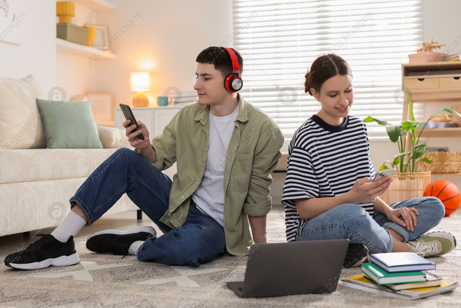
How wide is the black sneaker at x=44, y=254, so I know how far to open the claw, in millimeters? Approximately 117mm.
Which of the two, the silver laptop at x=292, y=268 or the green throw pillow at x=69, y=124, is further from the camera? The green throw pillow is more distant.
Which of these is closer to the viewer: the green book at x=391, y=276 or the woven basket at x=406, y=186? the green book
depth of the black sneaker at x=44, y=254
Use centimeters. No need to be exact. I'd estimate 228cm.
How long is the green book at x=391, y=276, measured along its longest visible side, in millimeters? Best guess, 199mm.
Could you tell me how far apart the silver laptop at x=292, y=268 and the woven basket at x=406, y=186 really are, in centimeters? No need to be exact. Around 224cm, point to point.
